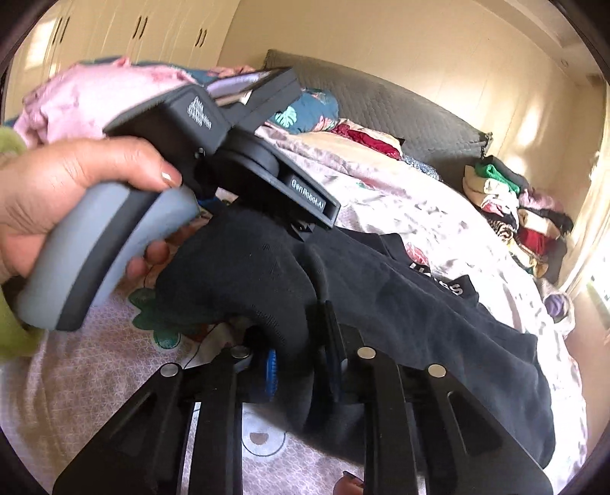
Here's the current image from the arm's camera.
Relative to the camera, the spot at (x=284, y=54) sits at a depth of 1586 millimeters.
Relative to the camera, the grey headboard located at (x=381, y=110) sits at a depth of 1560 millimeters.
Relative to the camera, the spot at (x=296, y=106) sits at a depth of 861 millimeters.
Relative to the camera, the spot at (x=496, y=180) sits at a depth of 1100 millimeters.
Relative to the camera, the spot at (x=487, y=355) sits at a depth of 134 millimeters.
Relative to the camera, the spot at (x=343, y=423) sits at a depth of 92 millimeters.
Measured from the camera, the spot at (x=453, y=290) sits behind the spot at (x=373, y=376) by 169 millimeters.
